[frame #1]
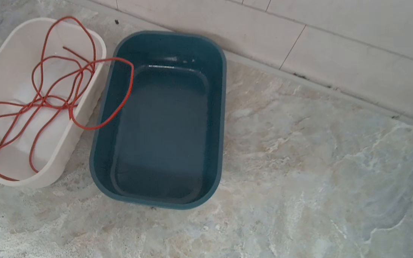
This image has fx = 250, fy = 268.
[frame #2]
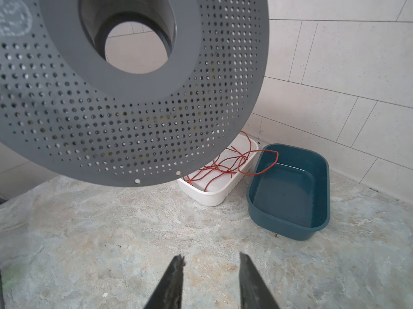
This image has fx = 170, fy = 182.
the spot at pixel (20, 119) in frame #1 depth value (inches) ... 14.1
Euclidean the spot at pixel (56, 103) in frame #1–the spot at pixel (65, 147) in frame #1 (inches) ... 4.4
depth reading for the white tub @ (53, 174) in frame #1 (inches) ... 11.8
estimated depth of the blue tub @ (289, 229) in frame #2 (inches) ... 12.8
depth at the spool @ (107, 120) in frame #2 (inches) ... 4.5
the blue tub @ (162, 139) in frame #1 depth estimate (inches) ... 15.2
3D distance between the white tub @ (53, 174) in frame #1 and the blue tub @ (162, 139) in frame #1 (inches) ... 6.4
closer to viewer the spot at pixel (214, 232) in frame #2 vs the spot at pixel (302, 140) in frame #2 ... spot at pixel (214, 232) in frame #2
